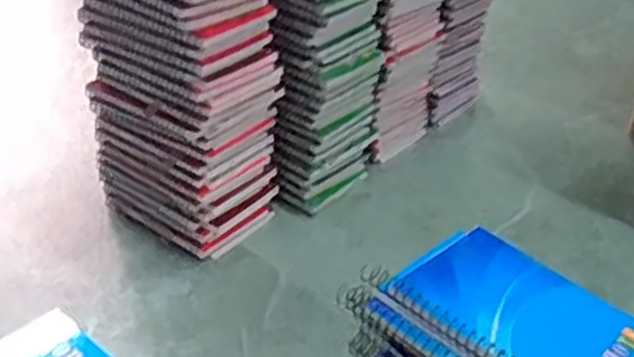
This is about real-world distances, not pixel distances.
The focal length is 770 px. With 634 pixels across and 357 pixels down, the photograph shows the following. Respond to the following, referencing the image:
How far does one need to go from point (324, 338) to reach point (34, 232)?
288mm

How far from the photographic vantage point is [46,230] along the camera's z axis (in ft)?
2.307

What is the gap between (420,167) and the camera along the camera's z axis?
73.3 centimetres

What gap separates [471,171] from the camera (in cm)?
74.4

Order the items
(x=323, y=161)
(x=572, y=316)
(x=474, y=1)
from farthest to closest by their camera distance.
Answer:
1. (x=474, y=1)
2. (x=323, y=161)
3. (x=572, y=316)

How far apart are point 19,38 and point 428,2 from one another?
0.527 m

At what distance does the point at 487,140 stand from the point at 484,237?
35.1 centimetres

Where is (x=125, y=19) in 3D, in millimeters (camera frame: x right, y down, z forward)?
(-148, -122, 604)

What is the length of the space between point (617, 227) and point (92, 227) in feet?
1.583

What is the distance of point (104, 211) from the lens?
2.334 feet

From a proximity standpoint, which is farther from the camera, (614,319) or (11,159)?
(11,159)

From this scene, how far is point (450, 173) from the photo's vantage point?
2.396ft

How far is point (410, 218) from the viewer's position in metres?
0.679

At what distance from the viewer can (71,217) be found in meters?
0.713

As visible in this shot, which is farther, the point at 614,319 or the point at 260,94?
the point at 260,94

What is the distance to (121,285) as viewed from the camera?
646 millimetres

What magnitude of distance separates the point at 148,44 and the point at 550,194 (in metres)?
0.403

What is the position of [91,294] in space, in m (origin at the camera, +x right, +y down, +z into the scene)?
(-0.183, 0.094, 0.635)

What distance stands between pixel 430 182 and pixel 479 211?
0.173 feet

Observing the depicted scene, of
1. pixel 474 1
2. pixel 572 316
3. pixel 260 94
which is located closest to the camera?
pixel 572 316

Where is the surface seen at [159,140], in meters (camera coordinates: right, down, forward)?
(-0.130, -0.031, 0.648)

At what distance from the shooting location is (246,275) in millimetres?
656

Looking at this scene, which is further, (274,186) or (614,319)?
(274,186)
